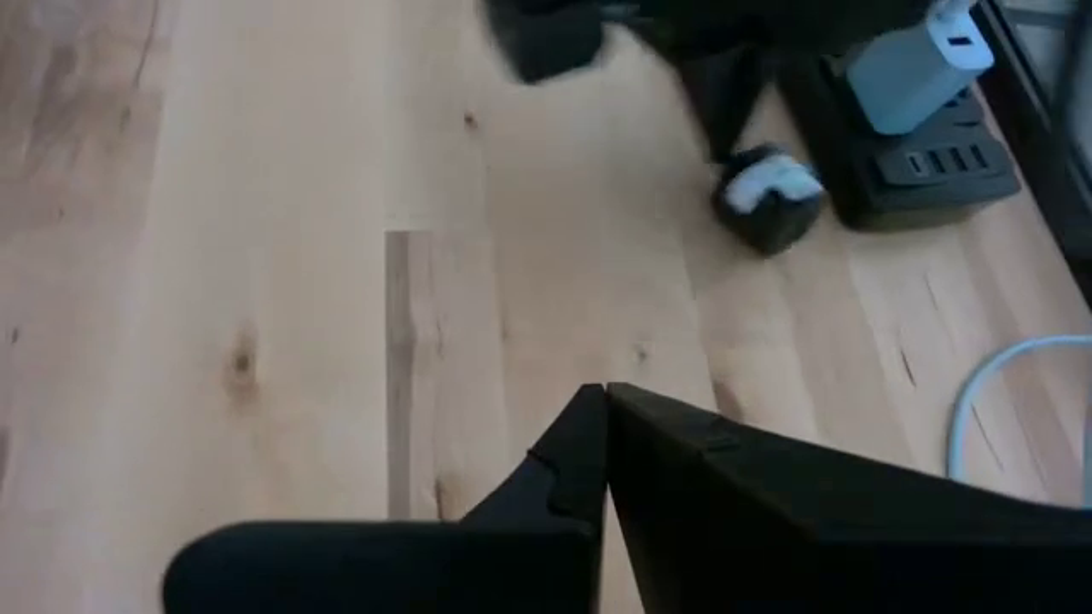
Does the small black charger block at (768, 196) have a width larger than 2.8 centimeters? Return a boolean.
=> true
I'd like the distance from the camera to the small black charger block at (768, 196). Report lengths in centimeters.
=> 24.8 centimeters
